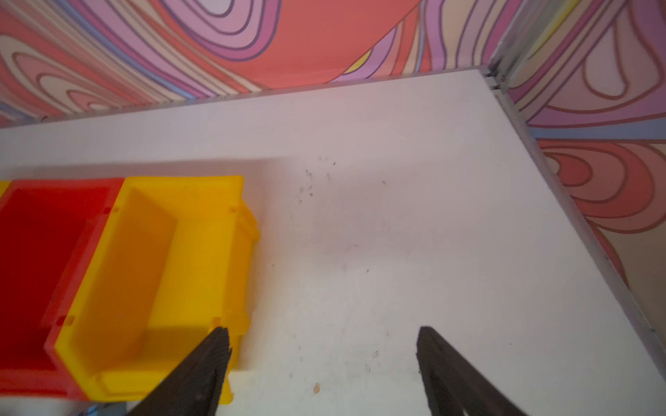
### What distance separates pixel 537,191 from the camera?
A. 44.7 inches
B. 22.7 inches
C. 87.9 inches
D. 11.5 inches
D.

### From where the camera stands, is pixel 566,17 or pixel 273,396 closer?
A. pixel 566,17
B. pixel 273,396
B.

### How far does pixel 174,311 lie from the point of view of this shot?
A. 9.8 inches
B. 15.6 inches
A.

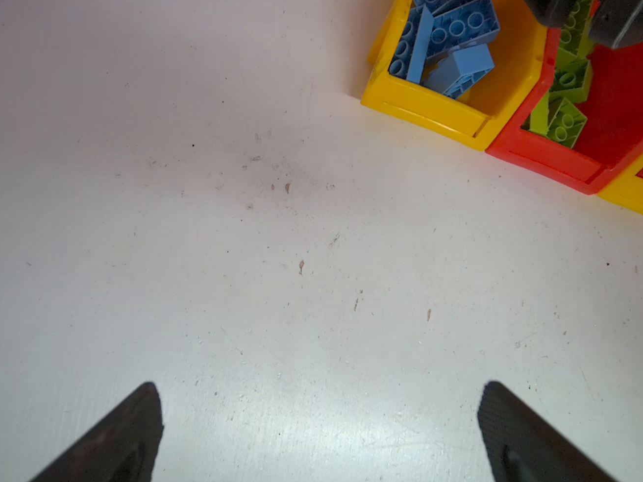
### What distance separates pixel 273,53 from the camera?
A. 20.1 inches
B. 11.1 inches
B.

### How far does pixel 436,171 lie from the point of view of this shot?
A. 8.2 inches
B. 12.2 inches
B.

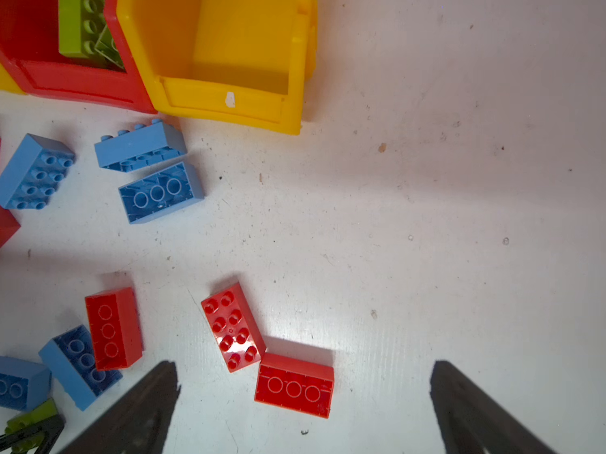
### What distance separates pixel 296,74 from the camera?
A. 3.6 inches
B. 7.0 inches
B.

### How far does pixel 164,15 lie from the point of view of this shot?
A. 4.8 inches
B. 2.9 inches
C. 1.8 inches
D. 7.8 inches
D.

